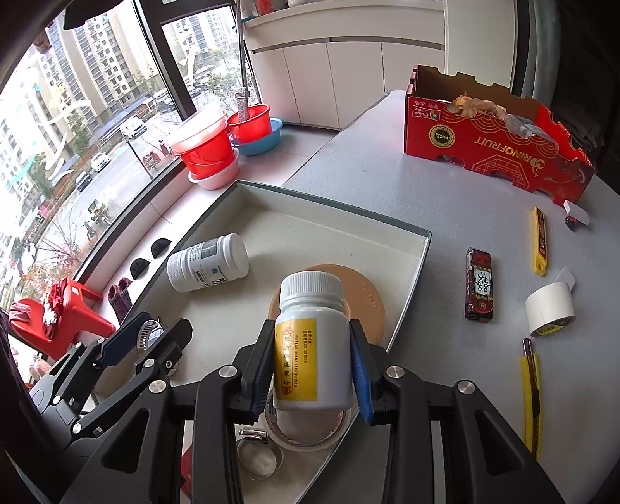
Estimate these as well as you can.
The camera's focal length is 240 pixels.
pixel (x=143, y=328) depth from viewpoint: 166 millimetres
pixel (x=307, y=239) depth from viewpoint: 220 millimetres
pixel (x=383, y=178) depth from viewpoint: 258 millimetres
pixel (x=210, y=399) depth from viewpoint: 61 millimetres
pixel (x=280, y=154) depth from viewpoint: 1285 millimetres
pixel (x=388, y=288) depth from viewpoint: 183 millimetres
